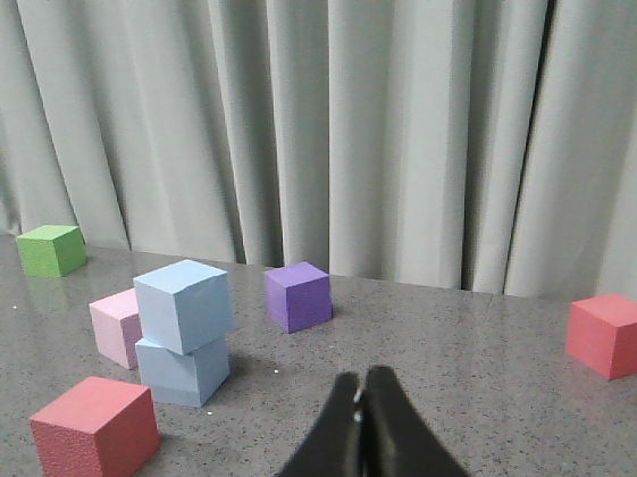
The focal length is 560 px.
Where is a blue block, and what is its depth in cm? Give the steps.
Location: (185, 306)
Edge pixels: (140, 314), (230, 299)
Apparent span = sqrt((230 - 140)**2 + (314 - 299)**2) = 91 px
Real span ~ 8.0 cm
Depth = focal length * real span / apparent span = 560 * 8.0 / 91 = 49.2 cm
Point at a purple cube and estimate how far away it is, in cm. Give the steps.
Location: (299, 289)
Edge pixels: (295, 264), (302, 328)
Apparent span = sqrt((302 - 295)**2 + (328 - 264)**2) = 64 px
Real span ~ 8.1 cm
Depth = focal length * real span / apparent span = 560 * 8.1 / 64 = 70.9 cm
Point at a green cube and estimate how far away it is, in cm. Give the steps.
Location: (51, 250)
Edge pixels: (47, 225), (57, 276)
Apparent span = sqrt((57 - 47)**2 + (276 - 225)**2) = 52 px
Real span ~ 8.2 cm
Depth = focal length * real span / apparent span = 560 * 8.2 / 52 = 88.3 cm
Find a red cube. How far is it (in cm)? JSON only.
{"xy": [97, 434], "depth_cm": 40.6}
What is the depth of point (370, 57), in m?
0.721
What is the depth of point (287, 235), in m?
0.851
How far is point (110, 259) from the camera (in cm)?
89.6
